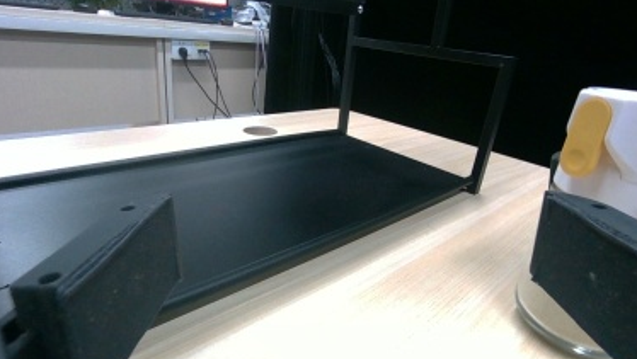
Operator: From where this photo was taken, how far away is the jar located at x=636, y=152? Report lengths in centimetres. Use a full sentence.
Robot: By my estimate, the jar located at x=636, y=152 is 15.2 centimetres from the camera.
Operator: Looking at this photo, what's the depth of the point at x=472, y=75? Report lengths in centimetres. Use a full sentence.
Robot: The z-distance from the camera to the point at x=472, y=75 is 116.1 centimetres.
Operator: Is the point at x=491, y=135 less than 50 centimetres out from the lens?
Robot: yep
